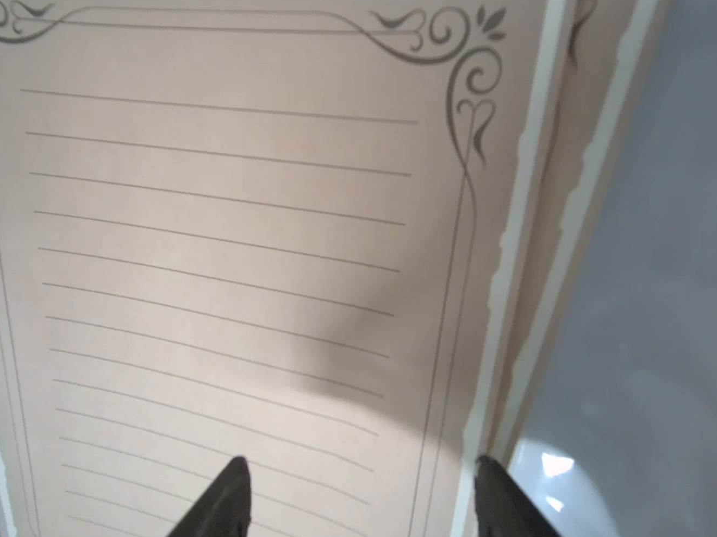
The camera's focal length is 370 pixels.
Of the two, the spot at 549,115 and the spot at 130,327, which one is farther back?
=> The spot at 130,327, by depth.
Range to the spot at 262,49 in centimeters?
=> Around 10 cm.
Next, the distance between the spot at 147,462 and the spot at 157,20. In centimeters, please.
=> Close to 14 cm.
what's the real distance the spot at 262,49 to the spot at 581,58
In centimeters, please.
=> roughly 8 cm
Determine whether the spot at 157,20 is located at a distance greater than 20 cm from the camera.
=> No.
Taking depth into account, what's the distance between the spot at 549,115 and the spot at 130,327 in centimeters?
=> Approximately 14 cm.
